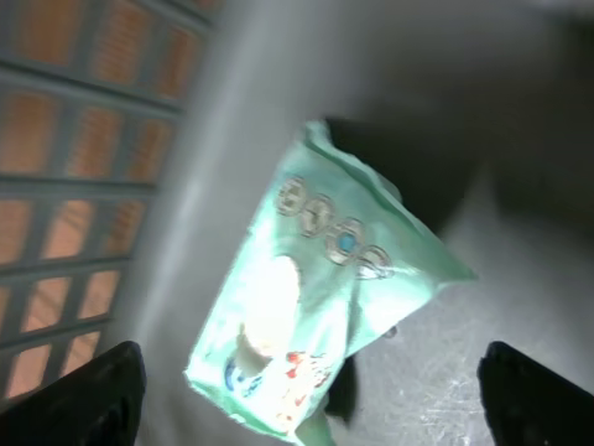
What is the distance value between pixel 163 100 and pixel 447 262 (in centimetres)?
12.0

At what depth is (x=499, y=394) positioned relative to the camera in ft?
0.269

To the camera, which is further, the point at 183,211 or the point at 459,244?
the point at 183,211

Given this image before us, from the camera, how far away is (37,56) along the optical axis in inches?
4.63

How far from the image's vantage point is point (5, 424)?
0.062 metres

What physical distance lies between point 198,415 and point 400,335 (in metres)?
0.114

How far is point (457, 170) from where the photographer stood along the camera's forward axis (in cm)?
13.4

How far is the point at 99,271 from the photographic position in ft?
0.583

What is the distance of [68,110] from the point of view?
132 millimetres

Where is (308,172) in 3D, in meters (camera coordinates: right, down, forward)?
(0.004, -0.017, 0.133)

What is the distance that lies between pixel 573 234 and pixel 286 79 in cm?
11.4

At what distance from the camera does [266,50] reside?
0.522 feet

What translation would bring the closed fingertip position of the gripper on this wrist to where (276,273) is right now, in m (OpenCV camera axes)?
(-0.008, -0.018, 0.036)

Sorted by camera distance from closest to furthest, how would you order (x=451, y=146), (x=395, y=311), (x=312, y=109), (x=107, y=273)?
(x=395, y=311)
(x=451, y=146)
(x=312, y=109)
(x=107, y=273)

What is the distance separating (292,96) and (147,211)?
81mm

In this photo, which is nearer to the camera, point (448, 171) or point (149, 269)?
point (448, 171)

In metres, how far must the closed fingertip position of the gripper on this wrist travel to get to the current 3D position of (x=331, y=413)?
0.085

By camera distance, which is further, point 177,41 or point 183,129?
point 183,129

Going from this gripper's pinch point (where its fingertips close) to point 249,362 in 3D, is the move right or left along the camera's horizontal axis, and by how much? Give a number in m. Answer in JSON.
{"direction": "left", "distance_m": 0.018}

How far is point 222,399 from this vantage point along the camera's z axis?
153 mm

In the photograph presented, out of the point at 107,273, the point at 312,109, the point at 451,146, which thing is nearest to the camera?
the point at 451,146

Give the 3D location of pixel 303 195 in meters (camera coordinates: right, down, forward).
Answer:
(0.002, -0.009, 0.131)

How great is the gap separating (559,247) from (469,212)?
29mm

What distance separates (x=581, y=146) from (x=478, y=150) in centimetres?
2.9

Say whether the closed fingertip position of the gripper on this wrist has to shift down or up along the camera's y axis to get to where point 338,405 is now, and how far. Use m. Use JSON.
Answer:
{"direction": "down", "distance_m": 0.041}

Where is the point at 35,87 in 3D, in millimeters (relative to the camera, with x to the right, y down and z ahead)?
(-78, -40, 121)

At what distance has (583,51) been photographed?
11.3 centimetres
